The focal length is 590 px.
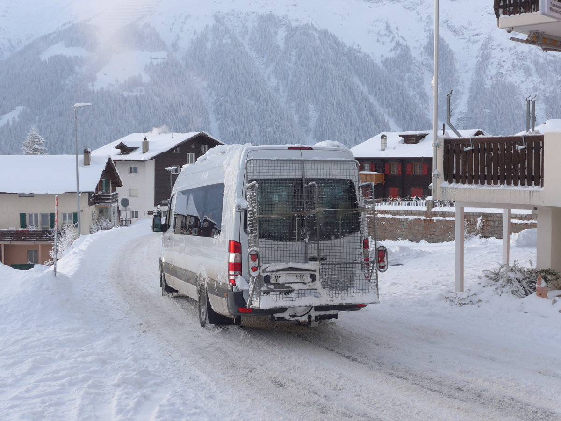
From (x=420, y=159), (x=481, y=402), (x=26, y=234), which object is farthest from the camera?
(x=420, y=159)

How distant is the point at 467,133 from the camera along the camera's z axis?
204ft

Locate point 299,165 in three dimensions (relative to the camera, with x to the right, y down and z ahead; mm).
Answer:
(273, -650, 8484)

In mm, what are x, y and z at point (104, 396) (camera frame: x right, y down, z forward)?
(-1849, 1962, 6199)

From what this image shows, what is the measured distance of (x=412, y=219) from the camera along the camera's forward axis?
32.6 m

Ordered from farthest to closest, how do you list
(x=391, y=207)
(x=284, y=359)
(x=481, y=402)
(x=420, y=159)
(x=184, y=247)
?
(x=420, y=159) → (x=391, y=207) → (x=184, y=247) → (x=284, y=359) → (x=481, y=402)

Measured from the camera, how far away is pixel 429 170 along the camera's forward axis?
194ft

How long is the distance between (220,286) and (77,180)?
32.0m

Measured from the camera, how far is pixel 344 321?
10.1 m

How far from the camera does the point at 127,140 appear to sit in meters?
74.6

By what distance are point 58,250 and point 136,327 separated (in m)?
35.8

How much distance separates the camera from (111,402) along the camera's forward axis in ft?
19.8

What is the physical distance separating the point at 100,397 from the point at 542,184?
8422 mm

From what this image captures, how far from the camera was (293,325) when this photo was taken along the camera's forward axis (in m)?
9.80

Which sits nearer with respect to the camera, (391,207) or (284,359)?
(284,359)

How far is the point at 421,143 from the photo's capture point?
63562 millimetres

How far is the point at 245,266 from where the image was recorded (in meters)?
8.21

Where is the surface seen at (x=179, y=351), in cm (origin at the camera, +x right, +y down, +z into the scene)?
(-141, 196, 822)

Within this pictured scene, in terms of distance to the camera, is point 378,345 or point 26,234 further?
point 26,234

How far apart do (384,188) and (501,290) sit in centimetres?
5348

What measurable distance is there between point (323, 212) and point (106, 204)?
50.8 metres

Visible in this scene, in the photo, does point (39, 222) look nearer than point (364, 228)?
No

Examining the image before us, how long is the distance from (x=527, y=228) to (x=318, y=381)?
20.5 meters
